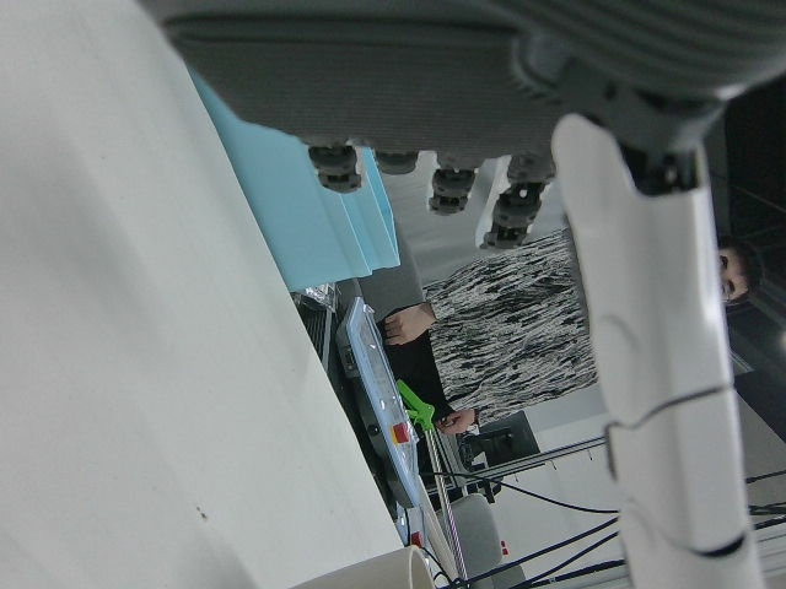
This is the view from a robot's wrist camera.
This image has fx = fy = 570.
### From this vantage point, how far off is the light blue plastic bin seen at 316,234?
57.4 centimetres

